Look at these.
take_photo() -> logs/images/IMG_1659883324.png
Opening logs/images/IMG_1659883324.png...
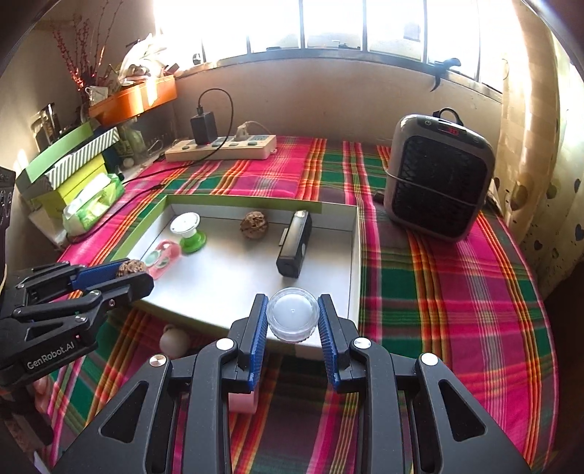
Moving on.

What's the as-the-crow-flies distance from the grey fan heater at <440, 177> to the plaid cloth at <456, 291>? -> 4.6 inches
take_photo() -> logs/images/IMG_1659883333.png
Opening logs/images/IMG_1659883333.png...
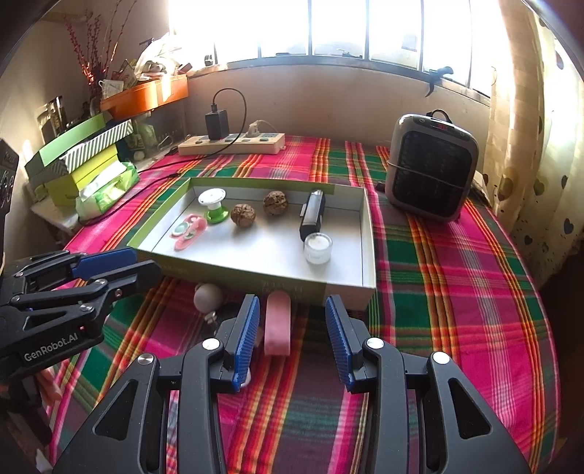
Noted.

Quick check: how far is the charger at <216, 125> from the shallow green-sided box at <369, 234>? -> 16.2 inches
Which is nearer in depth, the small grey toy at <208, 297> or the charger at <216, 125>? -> the small grey toy
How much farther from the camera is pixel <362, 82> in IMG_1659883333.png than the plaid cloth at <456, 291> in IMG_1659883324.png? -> 9.4 inches
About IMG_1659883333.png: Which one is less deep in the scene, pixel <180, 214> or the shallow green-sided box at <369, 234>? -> the shallow green-sided box at <369, 234>
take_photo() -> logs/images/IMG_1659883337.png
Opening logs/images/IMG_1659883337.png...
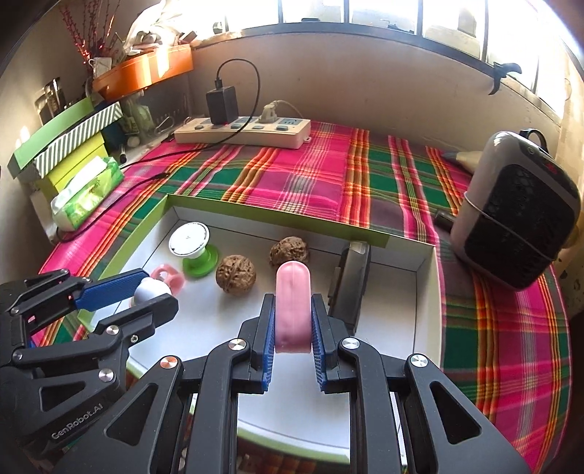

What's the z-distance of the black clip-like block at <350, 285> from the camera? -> 5.3 inches
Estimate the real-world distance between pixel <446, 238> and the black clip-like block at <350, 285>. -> 5.5 inches
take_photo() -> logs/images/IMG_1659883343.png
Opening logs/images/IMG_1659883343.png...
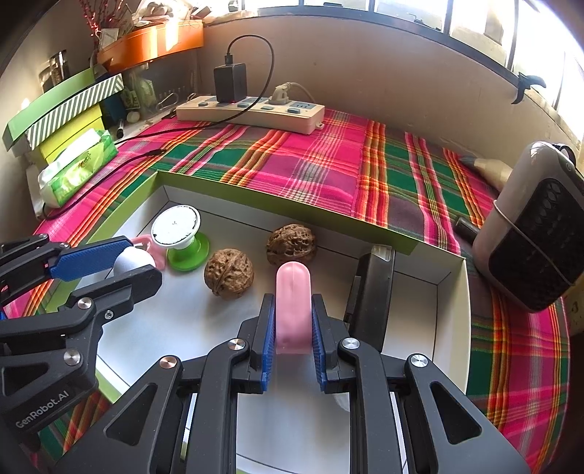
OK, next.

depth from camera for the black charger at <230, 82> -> 10.6 inches
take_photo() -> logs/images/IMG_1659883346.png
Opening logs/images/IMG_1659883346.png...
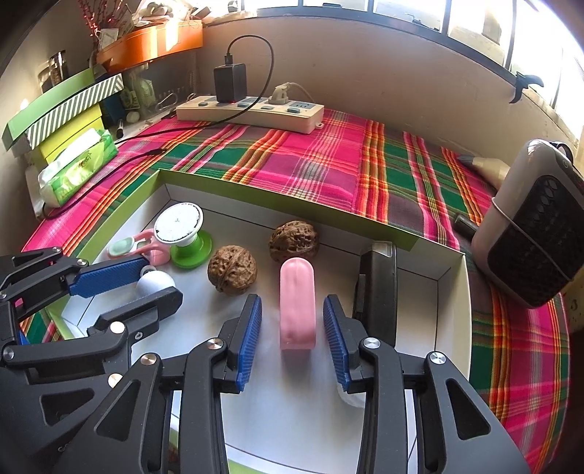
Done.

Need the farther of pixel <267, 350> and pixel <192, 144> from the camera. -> pixel <192, 144>
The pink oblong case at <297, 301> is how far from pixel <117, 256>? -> 4.8 inches
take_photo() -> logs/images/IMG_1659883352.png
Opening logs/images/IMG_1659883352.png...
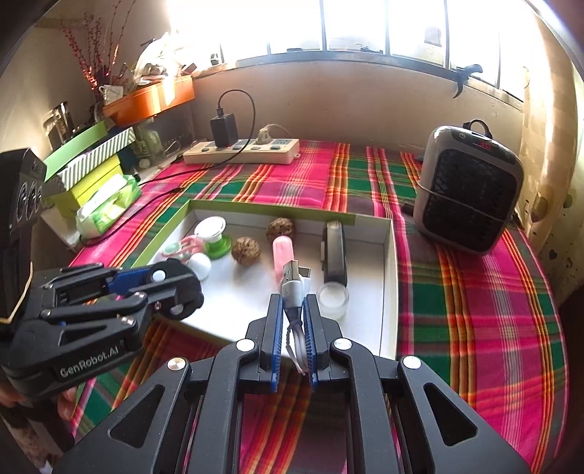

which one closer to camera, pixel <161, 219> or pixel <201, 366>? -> pixel <201, 366>
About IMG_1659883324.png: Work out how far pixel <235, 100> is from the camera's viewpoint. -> 18.9 inches
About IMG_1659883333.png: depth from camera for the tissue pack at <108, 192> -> 11.7 inches
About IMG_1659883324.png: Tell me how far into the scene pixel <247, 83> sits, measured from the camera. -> 17.5 inches
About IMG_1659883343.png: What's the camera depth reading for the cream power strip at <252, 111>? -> 10.8 inches
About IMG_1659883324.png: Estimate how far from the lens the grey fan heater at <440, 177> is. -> 7.0 inches
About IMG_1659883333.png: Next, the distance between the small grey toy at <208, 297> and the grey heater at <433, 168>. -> 10.9 inches
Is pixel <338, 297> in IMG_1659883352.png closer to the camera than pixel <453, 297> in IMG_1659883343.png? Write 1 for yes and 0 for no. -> 0
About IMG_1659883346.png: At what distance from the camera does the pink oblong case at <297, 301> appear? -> 4.2 inches
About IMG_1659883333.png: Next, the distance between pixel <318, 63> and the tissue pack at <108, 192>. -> 21.3 inches
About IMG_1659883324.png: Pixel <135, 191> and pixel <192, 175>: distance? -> 4.9 inches
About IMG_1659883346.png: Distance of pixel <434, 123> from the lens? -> 12.3 inches
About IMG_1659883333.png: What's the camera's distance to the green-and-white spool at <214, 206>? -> 10.1 inches
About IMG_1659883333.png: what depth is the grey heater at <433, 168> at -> 8.6 inches
